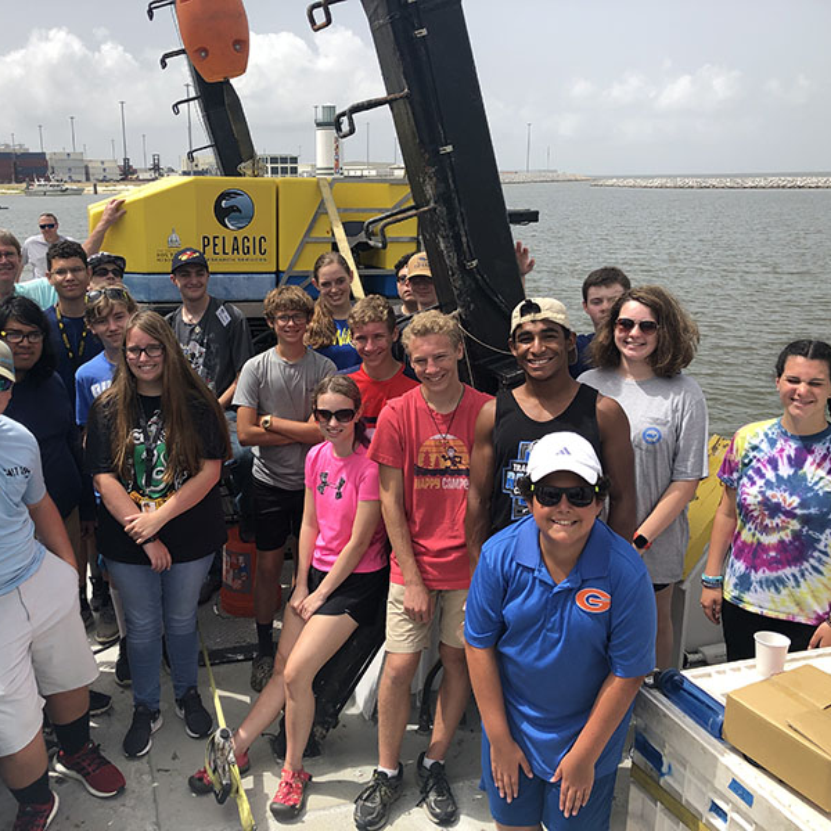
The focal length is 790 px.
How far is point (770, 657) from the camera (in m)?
2.40
